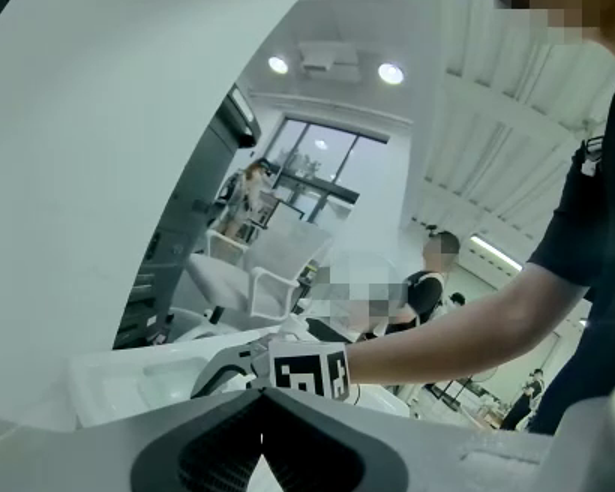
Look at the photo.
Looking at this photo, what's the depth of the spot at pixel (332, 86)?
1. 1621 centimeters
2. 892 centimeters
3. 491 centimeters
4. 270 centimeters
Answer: 3.
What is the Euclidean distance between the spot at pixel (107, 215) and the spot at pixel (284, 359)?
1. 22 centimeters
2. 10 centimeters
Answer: 1.
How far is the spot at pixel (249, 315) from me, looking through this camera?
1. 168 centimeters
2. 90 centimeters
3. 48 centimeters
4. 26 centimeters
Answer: 2.
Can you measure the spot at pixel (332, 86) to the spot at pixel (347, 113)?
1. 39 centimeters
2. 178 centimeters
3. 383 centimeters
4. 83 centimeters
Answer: 4.
